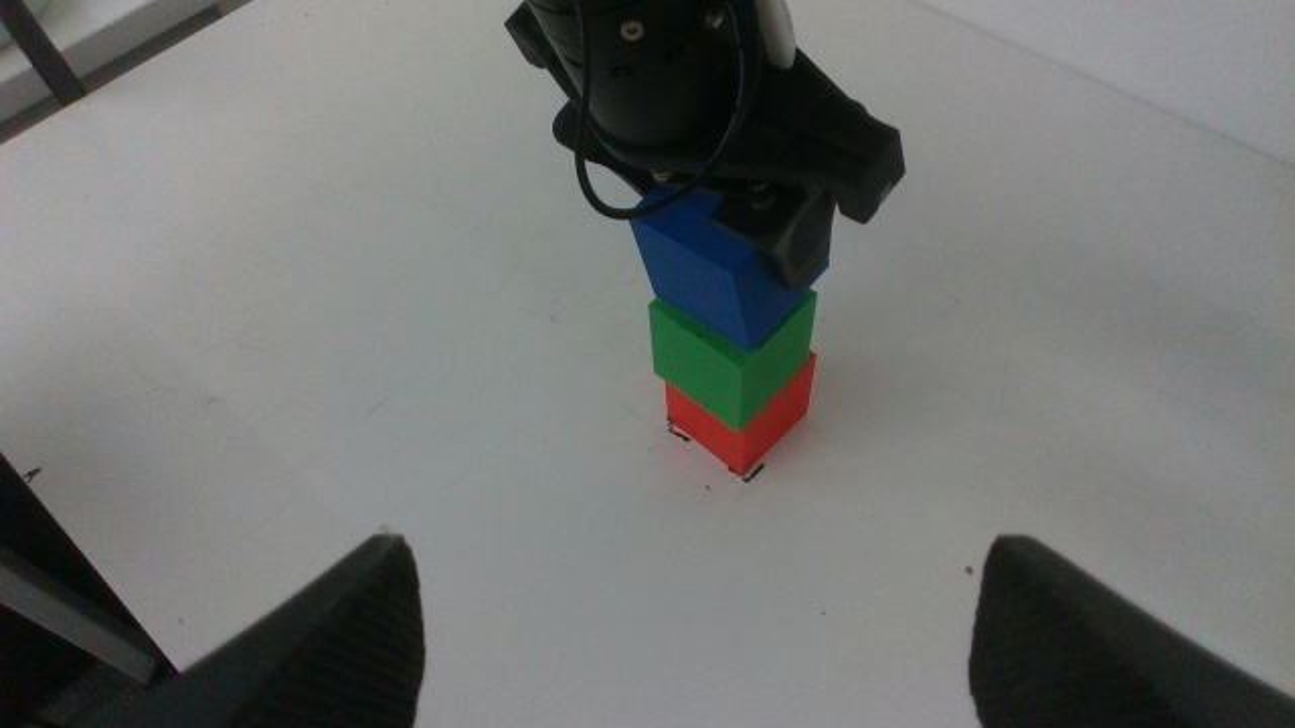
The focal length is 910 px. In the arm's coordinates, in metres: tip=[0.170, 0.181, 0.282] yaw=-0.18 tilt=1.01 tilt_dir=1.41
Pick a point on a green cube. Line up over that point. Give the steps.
Green cube: at (733, 350)
Going straight down, the gripper lands: below the image
Gap right in the image ≈ 0.021 m
Gap up in the image ≈ 0.182 m
Image right, in the arm's axes = (cos(yaw), sin(yaw)) = (cos(-0.18), sin(-0.18)) = (0.984, -0.179)
Image up, in the arm's axes = (-sin(yaw), cos(yaw)) = (0.179, 0.984)
Move = gap right × image right + gap up × image up = 0.021 × (0.984, -0.179) + 0.182 × (0.179, 0.984) = (0.053, 0.175) m
Goal = tip + move = (0.170, 0.181) + (0.053, 0.175) = (0.223, 0.356) m
Length of the move = √(0.053² + 0.175²) = 0.183 m
Lined up before the move (within 0.02 m)? 0.183 ≥ 0.02, so no
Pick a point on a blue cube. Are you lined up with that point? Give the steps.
Blue cube: at (713, 274)
Going straight down, the gripper lands: below the image
Gap right in the image ≈ 0.012 m
Gap up in the image ≈ 0.175 m
Image right, in the arm's axes = (cos(yaw), sin(yaw)) = (cos(-0.18), sin(-0.18)) = (0.984, -0.179)
Image up, in the arm's axes = (-sin(yaw), cos(yaw)) = (0.179, 0.984)
Move = gap right × image right + gap up × image up = 0.012 × (0.984, -0.179) + 0.175 × (0.179, 0.984) = (0.043, 0.170) m
Goal = tip + move = (0.170, 0.181) + (0.043, 0.170) = (0.213, 0.351) m
Length of the move = √(0.043² + 0.170²) = 0.175 m
Lined up (within 0.02 m)? 0.175 ≥ 0.02, so no
